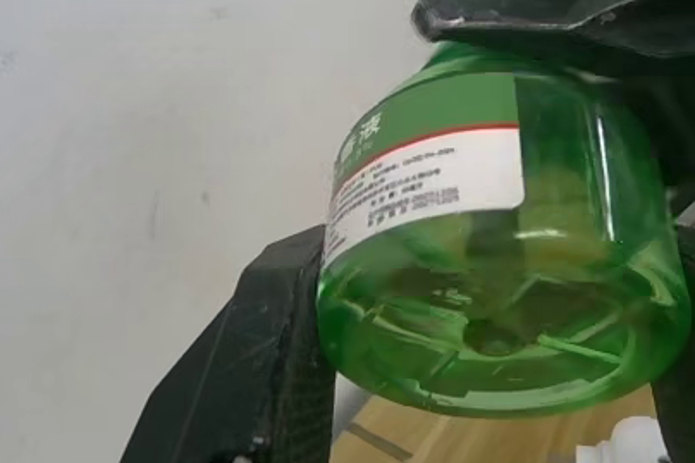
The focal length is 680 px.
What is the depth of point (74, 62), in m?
0.222
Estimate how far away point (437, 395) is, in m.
0.083
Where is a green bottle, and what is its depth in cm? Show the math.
Position in the image: (501, 279)
Edges: (331, 211), (678, 259)
Size in pixels = √((678 − 331)² + (259 − 211)²) = 350 px
Real size ≈ 3.8 cm
Depth = focal length × real size / size in pixels = 680 × 3.8 / 350 = 7.4 cm
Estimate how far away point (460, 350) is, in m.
0.077
